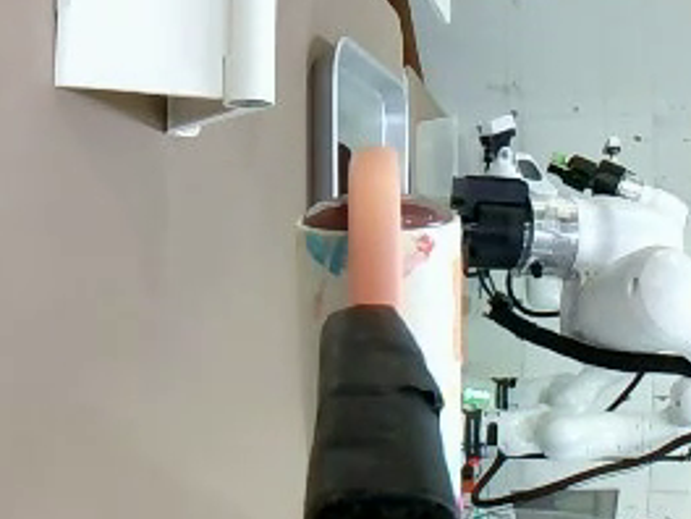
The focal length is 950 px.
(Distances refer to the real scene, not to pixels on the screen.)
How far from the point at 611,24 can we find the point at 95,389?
13.418 ft

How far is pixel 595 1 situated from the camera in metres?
4.18

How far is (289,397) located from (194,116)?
1.026ft

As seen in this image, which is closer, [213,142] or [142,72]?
[142,72]

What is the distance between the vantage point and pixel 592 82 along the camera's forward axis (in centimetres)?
419.4

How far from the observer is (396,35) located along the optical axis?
1253 mm

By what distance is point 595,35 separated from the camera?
13.741 feet

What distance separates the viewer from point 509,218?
0.89 meters

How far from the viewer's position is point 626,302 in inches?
33.90

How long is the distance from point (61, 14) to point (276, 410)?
0.41 meters

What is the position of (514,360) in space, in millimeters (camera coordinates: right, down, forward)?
(662, 389, 3669)

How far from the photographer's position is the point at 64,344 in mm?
445

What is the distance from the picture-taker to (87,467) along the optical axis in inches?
18.24

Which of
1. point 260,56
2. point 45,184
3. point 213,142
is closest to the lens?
point 45,184

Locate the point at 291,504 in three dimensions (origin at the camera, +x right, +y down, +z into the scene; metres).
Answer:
(-0.045, 0.209, 0.795)

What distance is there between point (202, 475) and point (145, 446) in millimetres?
88
